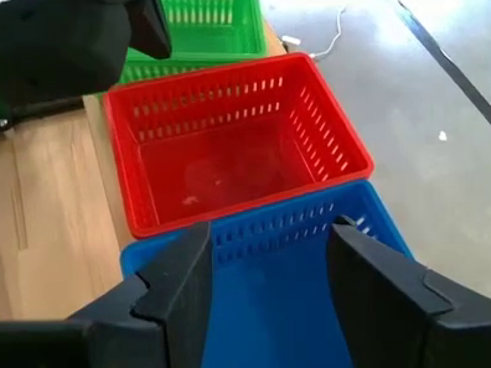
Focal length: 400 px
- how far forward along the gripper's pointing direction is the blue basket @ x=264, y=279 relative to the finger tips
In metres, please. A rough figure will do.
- Still 0.14 metres.
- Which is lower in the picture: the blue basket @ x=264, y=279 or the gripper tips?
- The blue basket @ x=264, y=279 is lower in the picture.
